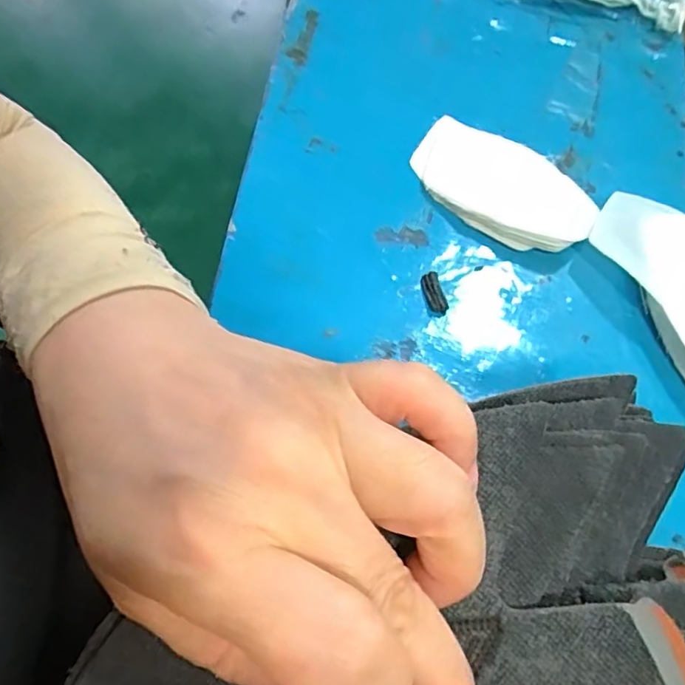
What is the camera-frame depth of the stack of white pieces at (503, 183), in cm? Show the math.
Edges: (421, 139), (585, 238)
True span across the line of sight ≈ 10.5 cm
Span in pixels = √((585 - 421)² + (238 - 139)²) = 192 px
Focal length ≈ 570 px
Distance = focal length · true span / span in pixels = 570 · 10.5 / 192 = 31.2 cm
